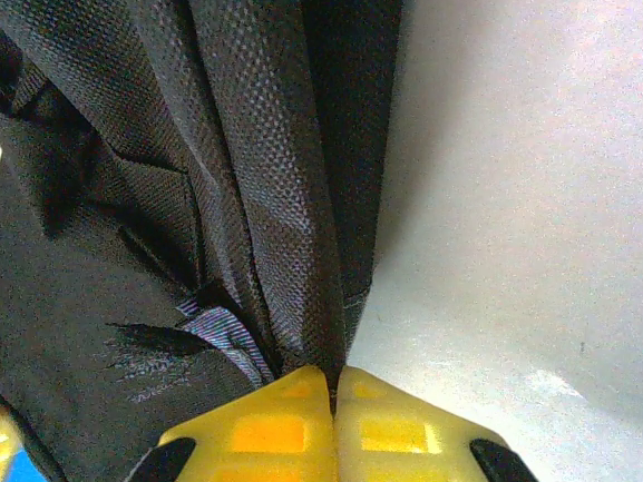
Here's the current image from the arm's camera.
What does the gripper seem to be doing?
It seems to be gripping or about to grip the edge of a dark fabric item.
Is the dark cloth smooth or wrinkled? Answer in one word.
Wrinkled
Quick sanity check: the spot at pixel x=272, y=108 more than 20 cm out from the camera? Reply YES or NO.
NO
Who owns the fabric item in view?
Can't tell from the photo.
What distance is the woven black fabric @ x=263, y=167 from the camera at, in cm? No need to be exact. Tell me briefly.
8 cm.
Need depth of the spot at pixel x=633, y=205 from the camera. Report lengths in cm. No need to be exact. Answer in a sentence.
The spot at pixel x=633, y=205 sits about 6 cm away.
